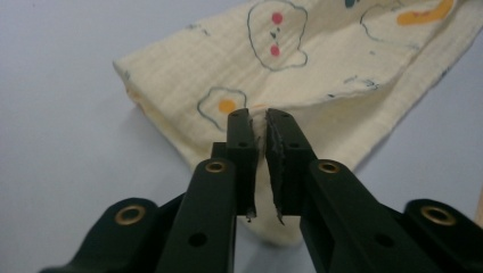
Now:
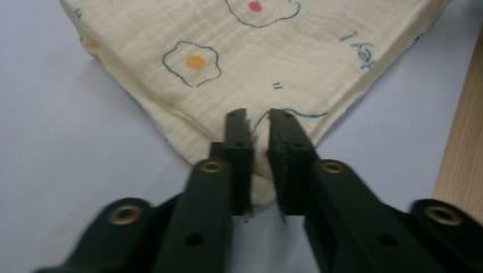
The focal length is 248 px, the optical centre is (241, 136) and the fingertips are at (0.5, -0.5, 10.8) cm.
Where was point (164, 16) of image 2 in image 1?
[197, 67]
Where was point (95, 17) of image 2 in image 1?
[140, 77]
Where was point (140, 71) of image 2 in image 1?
[178, 121]
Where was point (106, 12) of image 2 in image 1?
[149, 71]
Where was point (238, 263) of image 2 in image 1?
out of view
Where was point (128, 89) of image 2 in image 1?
[166, 134]
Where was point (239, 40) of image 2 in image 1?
[262, 83]
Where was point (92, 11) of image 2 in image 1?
[138, 72]
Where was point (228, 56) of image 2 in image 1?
[254, 98]
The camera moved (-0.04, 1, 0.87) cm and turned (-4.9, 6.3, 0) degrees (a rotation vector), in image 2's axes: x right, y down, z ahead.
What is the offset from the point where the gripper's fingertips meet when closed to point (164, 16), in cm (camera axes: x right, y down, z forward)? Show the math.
Same point in image 1: (197, 67)
Lens distortion: small
Without the rotation = (197, 67) rotated by (4.9, -6.3, 0) degrees = (166, 41)
Shift in y = 41 - 16 = 25 px
Pixels from centre = 41 - 136 = -95 px
Depth = (focal length × move down - pixels from centre × move ahead) / shift = (248 × 1 - (-95) × 0.87) / 25 = (248 - (-82.65)) / 25 = 330.65 / 25 = 13.2 cm
Right of the camera = (x - centre x) × depth / focal length = (164 - 241) × 13.2 / 248 = -4.1 cm
Down from the camera = (y - centre y) × depth / focal length = (16 - 136) × 13.2 / 248 = -6.4 cm
Offset = (right, down, depth) - fingertips = (-4.1, -6.4, 13.2) - (0.5, -0.5, 10.8) = (-4.6, -5.9, 2.4) cm
Is that point where the fingertips would close? no
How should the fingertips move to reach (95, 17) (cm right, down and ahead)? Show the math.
Same point in image 1: (140, 77)
Lens distortion: small
Without the rotation = (140, 77) rotated by (4.9, -6.3, 0) degrees = (103, 50)
Shift in y = 50 - 17 = 33 px
Pixels from centre = 50 - 136 = -86 px
Depth = (focal length × move down - pixels from centre × move ahead) / shift = (248 × 1 - (-86) × 0.87) / 33 = (248 - (-74.82)) / 33 = 322.82 / 33 = 9.8 cm
Right of the camera ≈ -5.9 cm
Down from the camera ≈ -4.8 cm
Offset = (right, down, depth) - fingertips = (-5.9, -4.8, 9.8) - (0.5, -0.5, 10.8) = (-6.4, -4.3, -1.0) cm
Is that point where the fingertips would close? no
